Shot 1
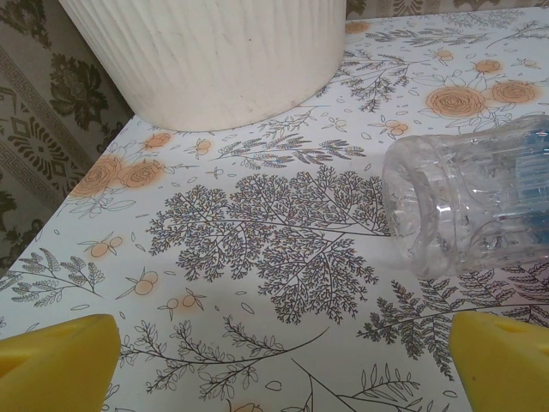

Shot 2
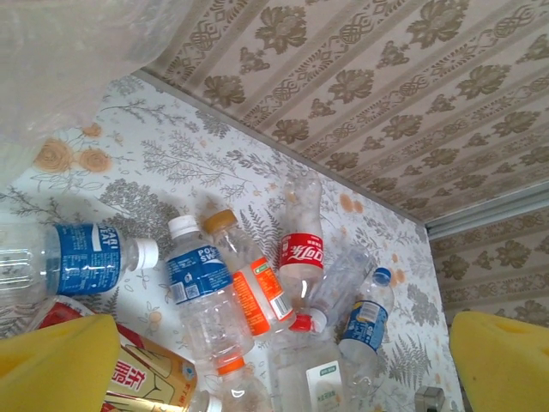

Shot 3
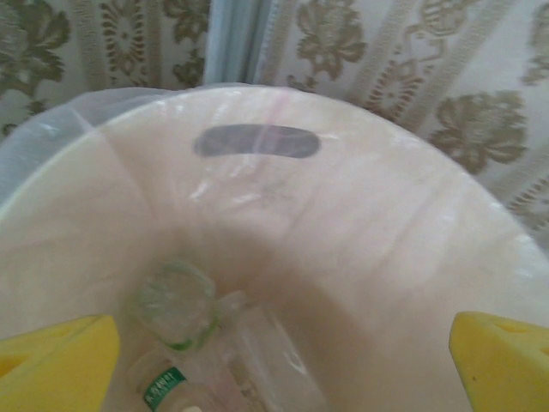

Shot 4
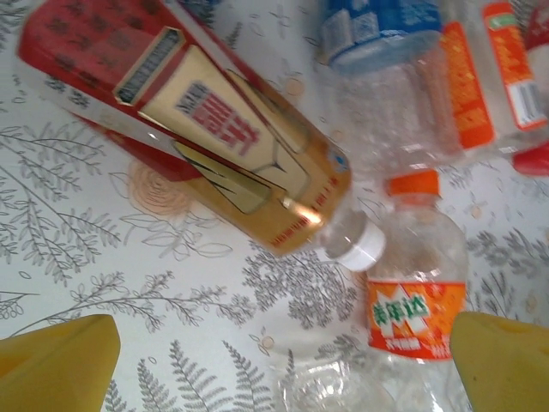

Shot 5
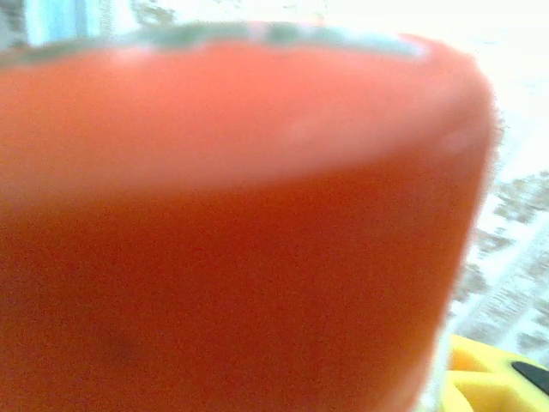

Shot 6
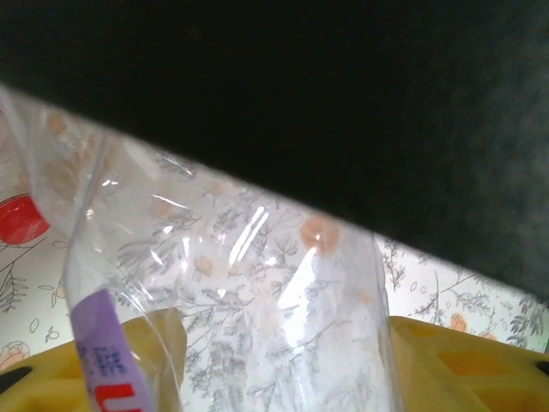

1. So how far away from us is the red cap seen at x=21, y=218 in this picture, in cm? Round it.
Its depth is about 20 centimetres.
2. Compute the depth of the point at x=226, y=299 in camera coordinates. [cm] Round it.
I'd estimate 26 centimetres.
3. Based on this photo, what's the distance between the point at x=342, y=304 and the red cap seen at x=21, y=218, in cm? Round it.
Estimated: 24 centimetres.
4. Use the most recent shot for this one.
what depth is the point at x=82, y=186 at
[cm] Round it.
About 25 centimetres.
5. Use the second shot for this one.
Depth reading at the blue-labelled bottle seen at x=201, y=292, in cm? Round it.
It's 34 centimetres away.
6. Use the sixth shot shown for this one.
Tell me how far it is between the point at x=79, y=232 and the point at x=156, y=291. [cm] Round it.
That's roughly 7 centimetres.
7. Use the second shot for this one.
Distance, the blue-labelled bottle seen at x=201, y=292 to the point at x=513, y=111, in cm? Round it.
It comes to 57 centimetres.
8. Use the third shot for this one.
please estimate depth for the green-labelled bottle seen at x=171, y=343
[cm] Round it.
It's roughly 26 centimetres from the lens.
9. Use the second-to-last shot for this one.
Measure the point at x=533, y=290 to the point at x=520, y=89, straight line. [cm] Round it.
My estimate is 26 centimetres.
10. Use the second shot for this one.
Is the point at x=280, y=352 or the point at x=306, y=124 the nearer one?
The point at x=280, y=352, it seems.
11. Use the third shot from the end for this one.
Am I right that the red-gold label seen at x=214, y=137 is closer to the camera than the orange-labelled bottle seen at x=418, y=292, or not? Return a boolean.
true
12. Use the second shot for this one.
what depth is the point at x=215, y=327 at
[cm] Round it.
The depth is 33 centimetres.
